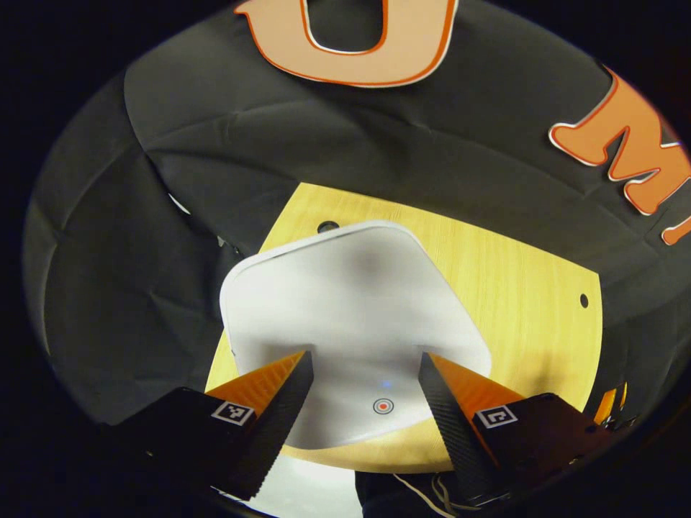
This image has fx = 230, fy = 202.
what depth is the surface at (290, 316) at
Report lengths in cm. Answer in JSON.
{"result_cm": 18.1}
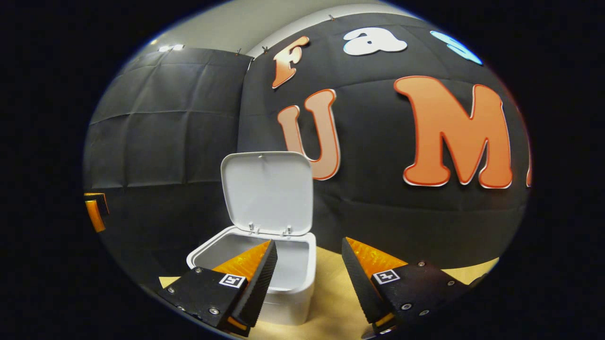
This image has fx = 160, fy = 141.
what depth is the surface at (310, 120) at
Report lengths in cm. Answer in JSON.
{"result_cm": 46.8}
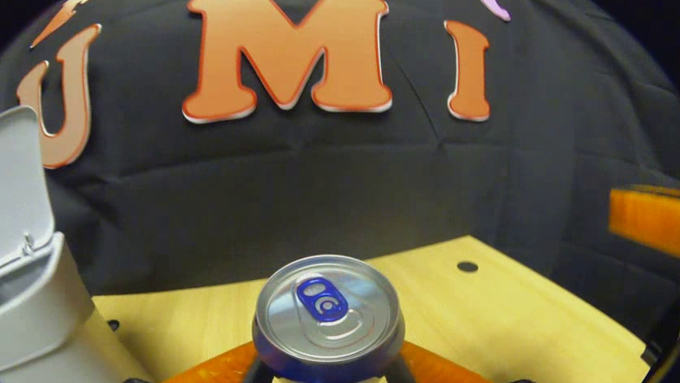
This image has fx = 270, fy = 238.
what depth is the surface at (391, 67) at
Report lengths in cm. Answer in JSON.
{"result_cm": 42.7}
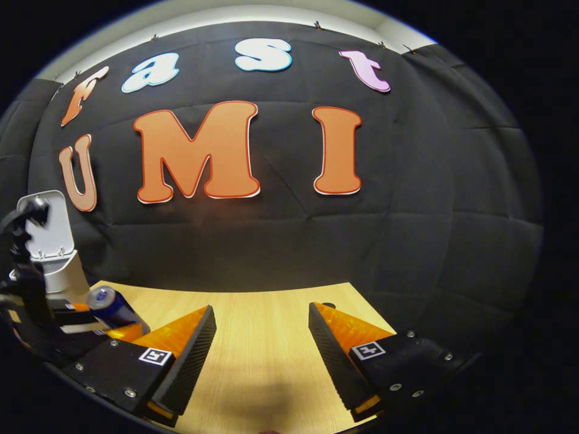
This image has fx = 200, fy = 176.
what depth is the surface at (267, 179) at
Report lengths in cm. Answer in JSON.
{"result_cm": 51.7}
